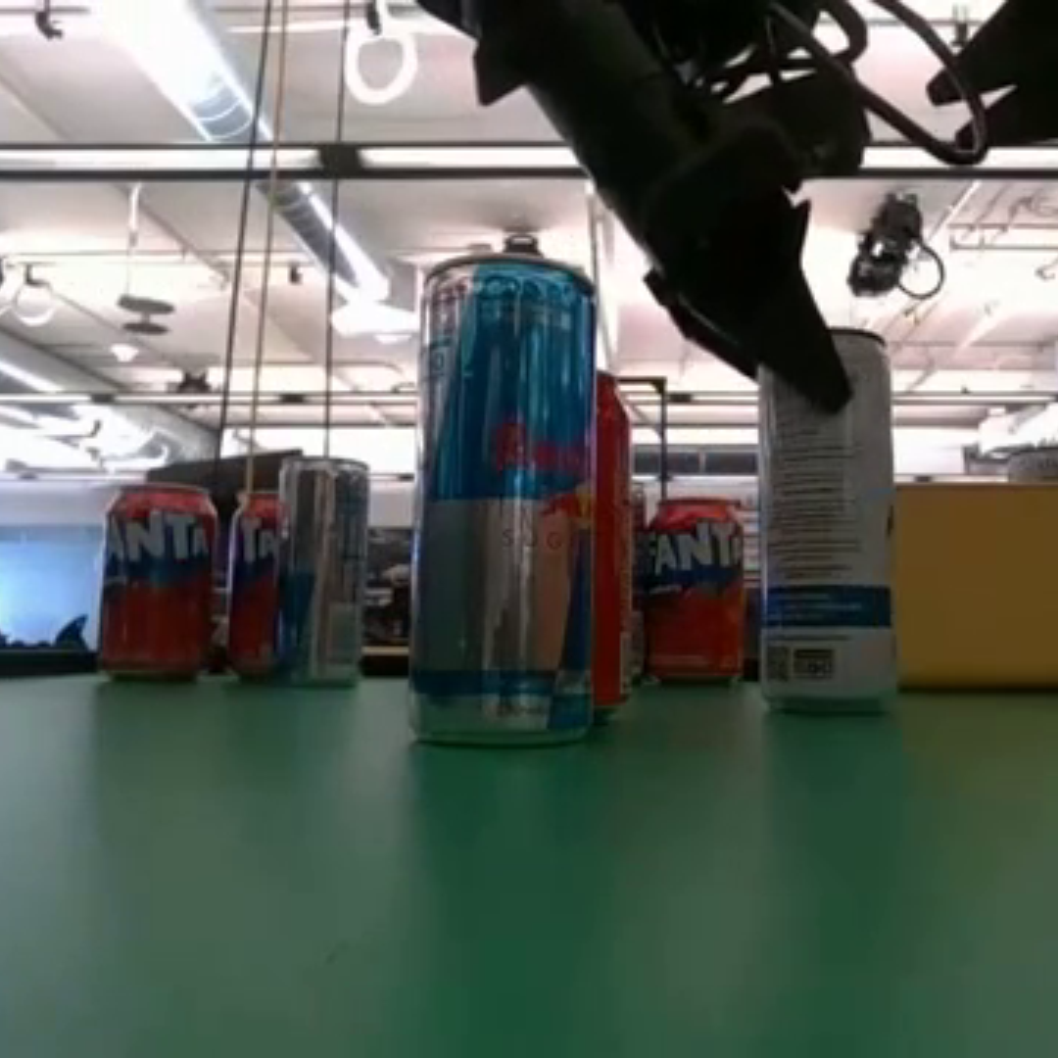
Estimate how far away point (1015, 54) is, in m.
0.426
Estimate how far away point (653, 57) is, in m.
0.402
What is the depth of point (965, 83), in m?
0.445
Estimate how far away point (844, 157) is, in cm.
42.9
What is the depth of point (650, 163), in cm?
39.6
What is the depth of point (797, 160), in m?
0.327
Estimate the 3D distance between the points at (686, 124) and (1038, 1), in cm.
17.2
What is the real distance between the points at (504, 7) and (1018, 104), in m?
0.264
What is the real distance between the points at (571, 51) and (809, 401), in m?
0.185
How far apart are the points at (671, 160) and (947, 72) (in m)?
0.158
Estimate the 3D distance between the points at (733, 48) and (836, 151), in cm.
6.8
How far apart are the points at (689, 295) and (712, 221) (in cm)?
3.5
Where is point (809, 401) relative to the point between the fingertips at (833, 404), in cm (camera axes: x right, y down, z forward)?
-0.4, -0.6, 3.3
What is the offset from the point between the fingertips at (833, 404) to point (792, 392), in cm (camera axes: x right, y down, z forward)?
-1.2, -1.0, 3.4
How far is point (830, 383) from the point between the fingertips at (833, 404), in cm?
3.9
